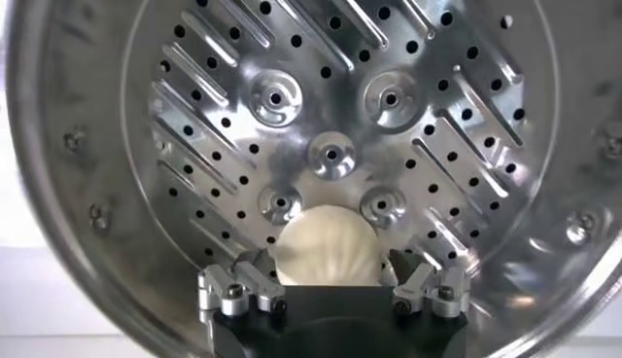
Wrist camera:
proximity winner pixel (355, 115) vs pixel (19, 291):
pixel (355, 115)
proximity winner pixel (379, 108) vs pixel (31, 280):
pixel (379, 108)
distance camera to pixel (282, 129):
23.9 cm
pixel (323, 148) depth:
24.0 cm
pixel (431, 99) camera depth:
23.2 cm
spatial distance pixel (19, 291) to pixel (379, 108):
61.2 cm
